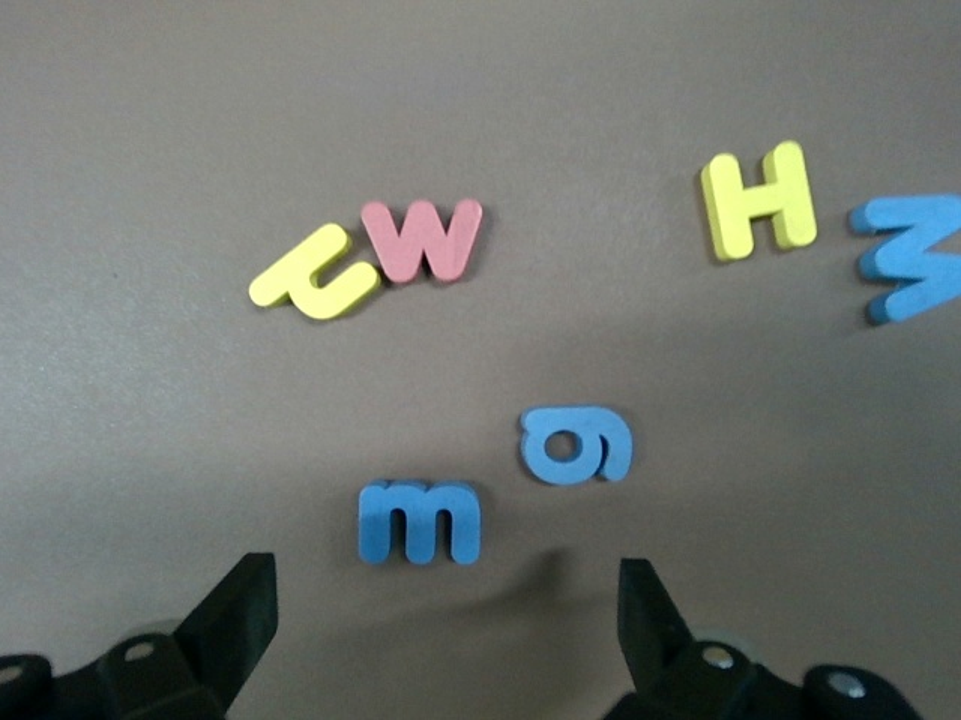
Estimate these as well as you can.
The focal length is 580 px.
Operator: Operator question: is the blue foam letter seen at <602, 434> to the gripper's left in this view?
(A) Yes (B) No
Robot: (B) No
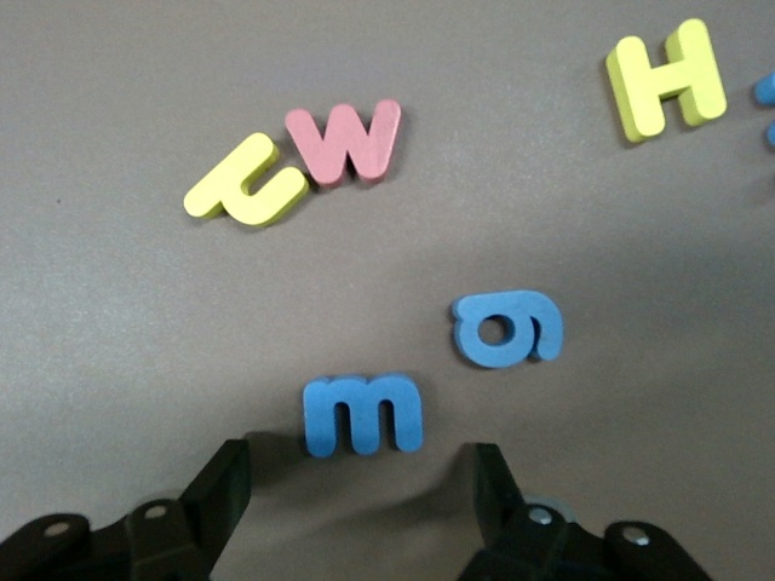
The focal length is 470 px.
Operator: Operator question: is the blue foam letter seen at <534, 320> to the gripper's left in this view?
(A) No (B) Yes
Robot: (A) No
